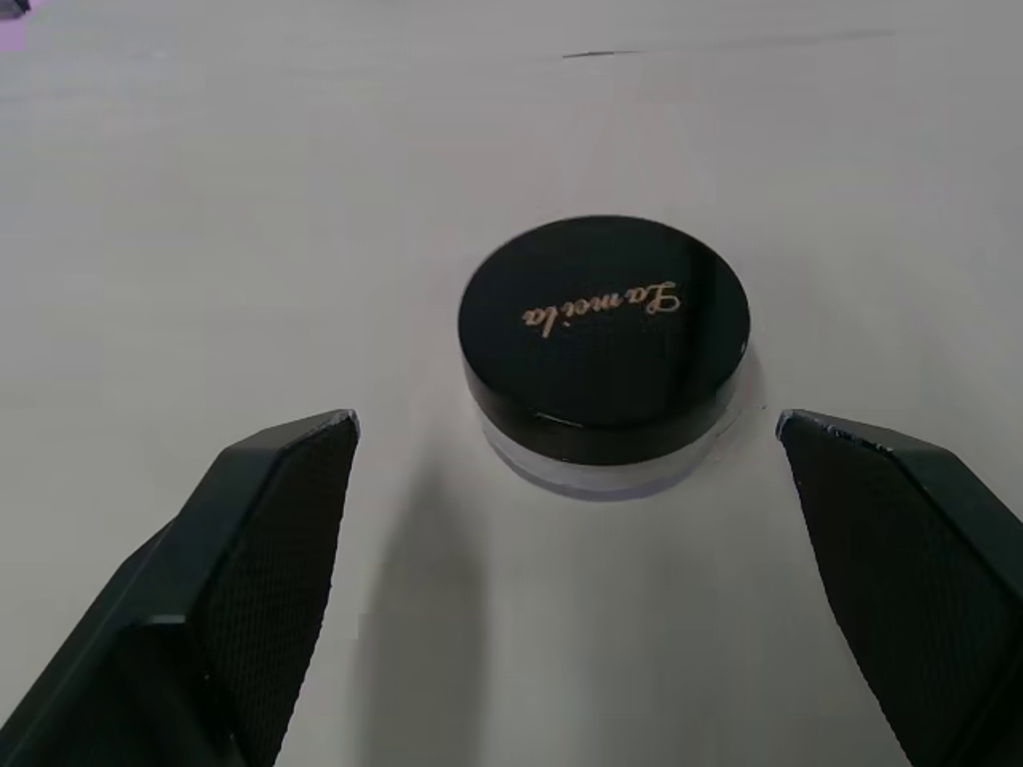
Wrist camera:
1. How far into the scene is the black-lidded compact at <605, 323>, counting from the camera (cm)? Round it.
11 centimetres.
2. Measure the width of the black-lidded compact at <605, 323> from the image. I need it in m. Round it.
0.05 metres.
